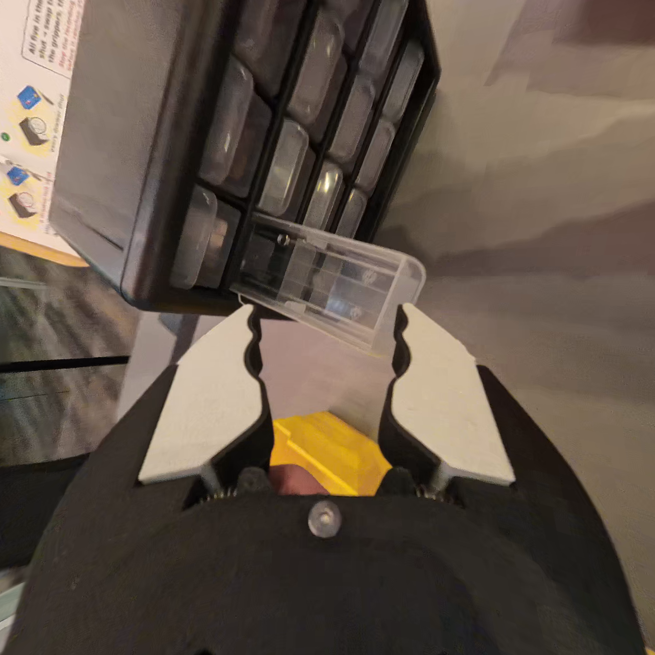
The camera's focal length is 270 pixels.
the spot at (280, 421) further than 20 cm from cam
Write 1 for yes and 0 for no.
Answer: 1
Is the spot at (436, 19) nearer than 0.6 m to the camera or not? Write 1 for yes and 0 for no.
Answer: 1
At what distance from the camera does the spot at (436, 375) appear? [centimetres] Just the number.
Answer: 8.4
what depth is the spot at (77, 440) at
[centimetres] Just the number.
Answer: 253.4
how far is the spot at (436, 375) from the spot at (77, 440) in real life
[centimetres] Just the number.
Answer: 354.2
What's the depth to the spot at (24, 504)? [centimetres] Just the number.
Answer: 80.4
